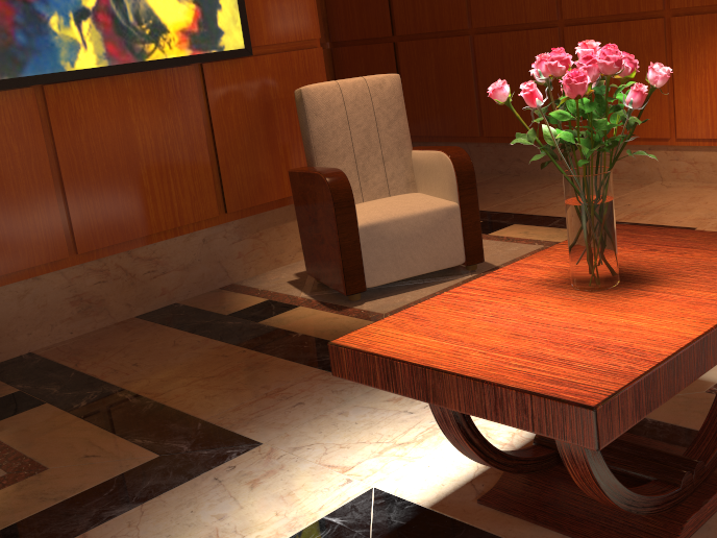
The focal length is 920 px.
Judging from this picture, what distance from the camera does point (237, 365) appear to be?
143 inches

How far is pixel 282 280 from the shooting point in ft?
15.6

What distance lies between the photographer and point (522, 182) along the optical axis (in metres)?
6.45

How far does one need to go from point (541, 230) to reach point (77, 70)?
8.25 feet

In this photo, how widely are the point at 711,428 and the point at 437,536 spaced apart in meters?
0.75

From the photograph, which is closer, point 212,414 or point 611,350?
point 611,350

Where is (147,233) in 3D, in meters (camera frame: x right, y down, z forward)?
(-0.99, -0.17, 4.44)

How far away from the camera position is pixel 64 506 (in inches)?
107

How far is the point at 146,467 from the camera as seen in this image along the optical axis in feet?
9.44

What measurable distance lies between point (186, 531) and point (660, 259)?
1434mm

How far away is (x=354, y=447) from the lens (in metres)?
2.80

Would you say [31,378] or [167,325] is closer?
[31,378]

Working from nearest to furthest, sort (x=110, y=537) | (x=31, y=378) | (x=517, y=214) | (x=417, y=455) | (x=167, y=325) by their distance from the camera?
(x=110, y=537) < (x=417, y=455) < (x=31, y=378) < (x=167, y=325) < (x=517, y=214)

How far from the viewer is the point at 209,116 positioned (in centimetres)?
463

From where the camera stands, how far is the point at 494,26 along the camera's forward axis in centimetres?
654

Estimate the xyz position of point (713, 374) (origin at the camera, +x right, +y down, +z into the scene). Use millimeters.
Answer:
(1147, 343, 2925)

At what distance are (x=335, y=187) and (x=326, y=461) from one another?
1.63 meters

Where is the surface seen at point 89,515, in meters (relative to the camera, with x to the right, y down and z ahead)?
(-0.74, 0.68, 2.64)

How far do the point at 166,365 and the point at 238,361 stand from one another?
0.99ft

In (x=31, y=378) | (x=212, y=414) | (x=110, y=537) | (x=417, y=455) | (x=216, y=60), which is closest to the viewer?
(x=110, y=537)

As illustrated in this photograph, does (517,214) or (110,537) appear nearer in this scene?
(110,537)

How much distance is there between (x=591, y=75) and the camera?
2.01m

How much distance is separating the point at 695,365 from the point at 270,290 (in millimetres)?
3000
